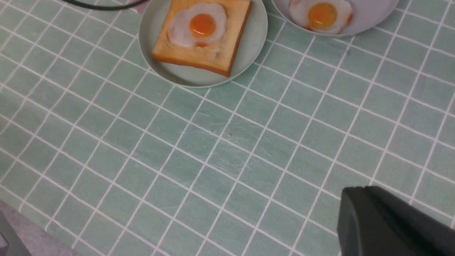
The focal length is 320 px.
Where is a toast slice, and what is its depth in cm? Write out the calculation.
Pixel: (212, 57)
Edges: (164, 21), (240, 38)
Size in the image = √((240 - 164)² + (38 - 21)²) = 78 px
Real size ≈ 11.8 cm
Depth = focal length · real size / size in the image = 320 · 11.8 / 78 = 48.4 cm
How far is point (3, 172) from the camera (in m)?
0.460
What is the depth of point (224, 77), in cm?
45.6
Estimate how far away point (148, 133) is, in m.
0.450
